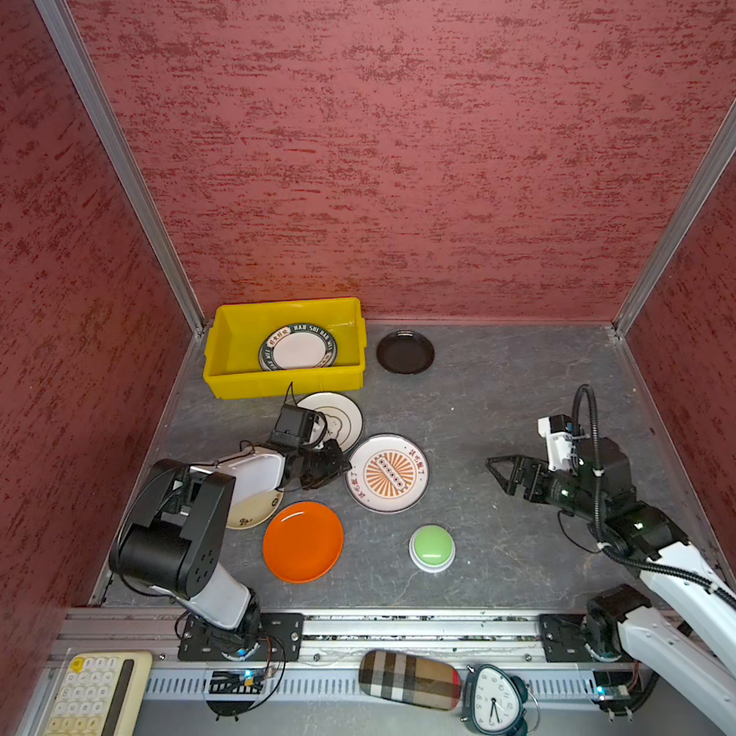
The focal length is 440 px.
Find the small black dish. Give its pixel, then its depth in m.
(403, 351), 1.167 m
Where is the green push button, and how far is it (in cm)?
(432, 548), 83.2 cm
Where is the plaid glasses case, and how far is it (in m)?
(398, 676), 0.690 m
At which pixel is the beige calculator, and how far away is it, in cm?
(103, 686), 68.9 cm
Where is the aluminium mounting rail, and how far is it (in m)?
(339, 636), 0.765 m
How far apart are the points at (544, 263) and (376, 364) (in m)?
0.500
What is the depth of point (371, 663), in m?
0.702
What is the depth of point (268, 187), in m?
0.967
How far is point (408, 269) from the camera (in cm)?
113.9
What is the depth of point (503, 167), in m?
0.934
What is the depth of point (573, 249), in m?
1.099
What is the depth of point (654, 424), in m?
1.089
